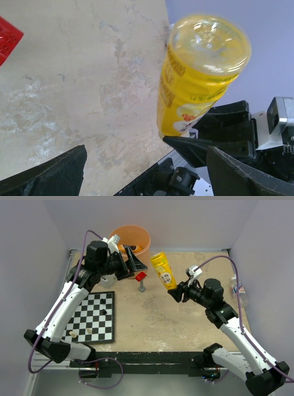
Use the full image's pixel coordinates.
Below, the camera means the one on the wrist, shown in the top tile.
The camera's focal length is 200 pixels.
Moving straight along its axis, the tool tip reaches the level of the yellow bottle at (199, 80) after 2 in.
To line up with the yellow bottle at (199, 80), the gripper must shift right.
